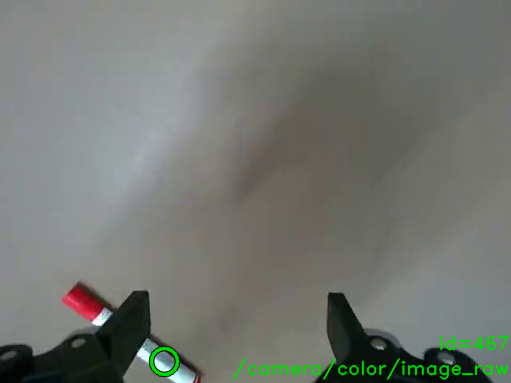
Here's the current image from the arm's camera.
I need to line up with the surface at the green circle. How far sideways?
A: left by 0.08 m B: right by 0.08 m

A: left by 0.08 m

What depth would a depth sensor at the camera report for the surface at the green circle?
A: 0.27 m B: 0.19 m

A: 0.27 m

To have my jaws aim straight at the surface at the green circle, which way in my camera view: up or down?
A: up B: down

B: down

